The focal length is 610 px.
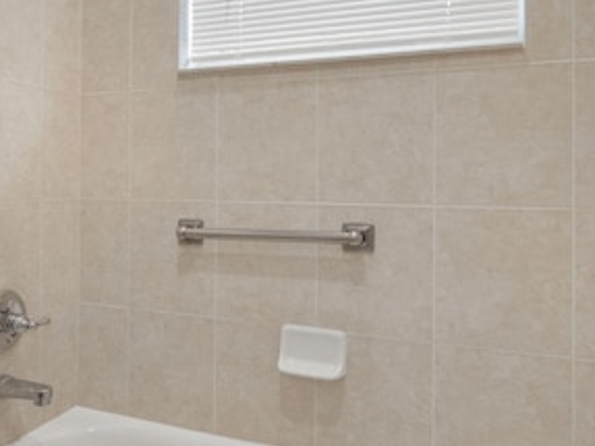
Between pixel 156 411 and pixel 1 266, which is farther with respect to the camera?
pixel 156 411

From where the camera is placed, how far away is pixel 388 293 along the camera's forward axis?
1.65 m

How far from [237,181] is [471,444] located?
88 centimetres

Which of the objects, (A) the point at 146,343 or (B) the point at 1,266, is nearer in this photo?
(B) the point at 1,266

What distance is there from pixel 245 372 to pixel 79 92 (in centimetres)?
100

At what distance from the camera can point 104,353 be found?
1.88 m

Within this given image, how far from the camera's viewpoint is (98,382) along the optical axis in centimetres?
189

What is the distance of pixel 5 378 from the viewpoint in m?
1.54

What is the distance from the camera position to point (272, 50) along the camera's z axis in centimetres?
173

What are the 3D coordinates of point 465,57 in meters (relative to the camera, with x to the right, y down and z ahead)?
(0.39, -0.41, 1.57)

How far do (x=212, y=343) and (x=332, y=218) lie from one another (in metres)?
0.51

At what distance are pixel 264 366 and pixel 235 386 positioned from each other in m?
0.11

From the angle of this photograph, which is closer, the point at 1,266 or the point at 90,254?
the point at 1,266

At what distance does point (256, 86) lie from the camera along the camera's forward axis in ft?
5.61

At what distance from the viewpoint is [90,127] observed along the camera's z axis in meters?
1.84

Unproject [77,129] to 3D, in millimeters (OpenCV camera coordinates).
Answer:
(-702, -297, 1826)

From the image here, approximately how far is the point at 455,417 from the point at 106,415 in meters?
1.00

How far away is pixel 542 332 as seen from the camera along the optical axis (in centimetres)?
157

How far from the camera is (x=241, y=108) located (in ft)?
5.65

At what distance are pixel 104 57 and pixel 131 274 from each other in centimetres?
69

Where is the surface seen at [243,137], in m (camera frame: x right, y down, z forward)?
(-0.16, -0.24, 1.72)
